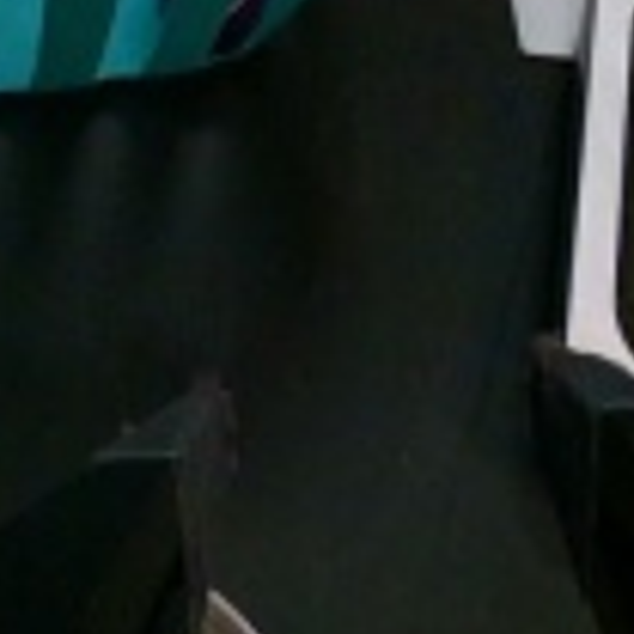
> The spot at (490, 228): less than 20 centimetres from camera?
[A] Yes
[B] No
B
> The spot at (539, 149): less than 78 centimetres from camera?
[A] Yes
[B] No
A
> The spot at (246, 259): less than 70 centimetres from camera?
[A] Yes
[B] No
A
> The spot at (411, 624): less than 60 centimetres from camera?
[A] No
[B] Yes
B
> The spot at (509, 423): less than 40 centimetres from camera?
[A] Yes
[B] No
A
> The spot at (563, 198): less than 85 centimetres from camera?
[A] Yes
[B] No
A
